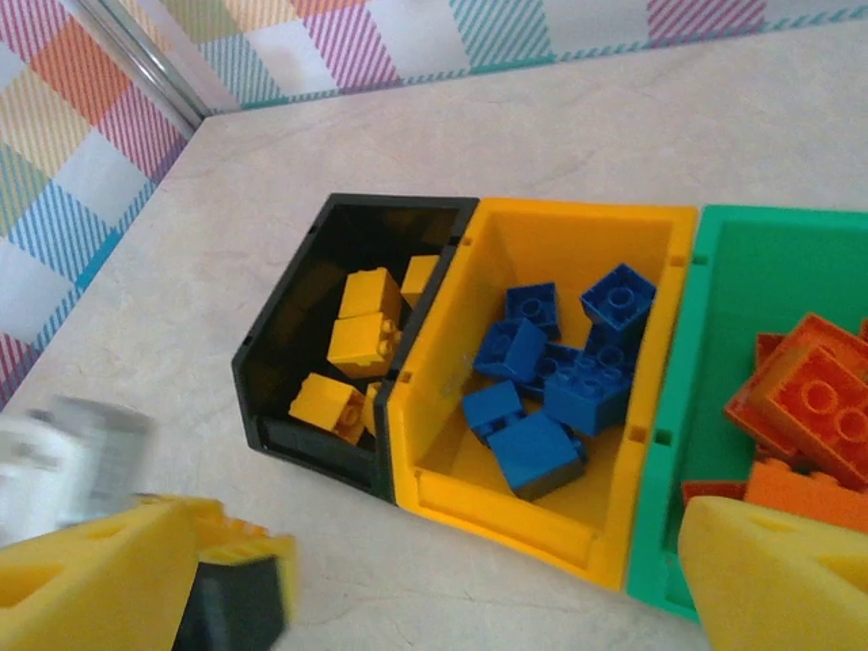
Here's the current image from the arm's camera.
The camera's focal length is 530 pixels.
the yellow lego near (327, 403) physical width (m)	0.031
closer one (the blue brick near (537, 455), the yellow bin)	blue brick
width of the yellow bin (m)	0.120
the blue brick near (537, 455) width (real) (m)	0.040
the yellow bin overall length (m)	0.181
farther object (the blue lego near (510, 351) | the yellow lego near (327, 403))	yellow lego
